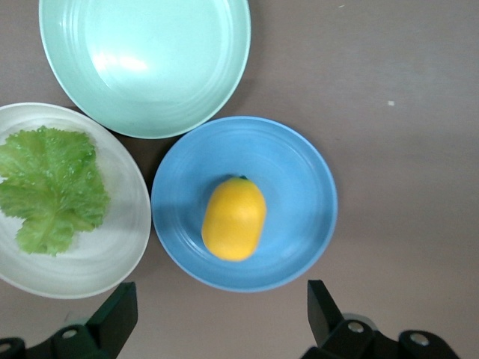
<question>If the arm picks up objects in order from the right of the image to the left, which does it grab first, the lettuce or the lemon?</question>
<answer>the lemon</answer>
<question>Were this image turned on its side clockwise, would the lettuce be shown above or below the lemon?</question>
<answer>above</answer>
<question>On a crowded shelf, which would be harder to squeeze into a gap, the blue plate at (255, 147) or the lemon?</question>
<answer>the blue plate</answer>
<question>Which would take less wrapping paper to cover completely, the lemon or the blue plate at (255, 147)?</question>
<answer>the lemon</answer>
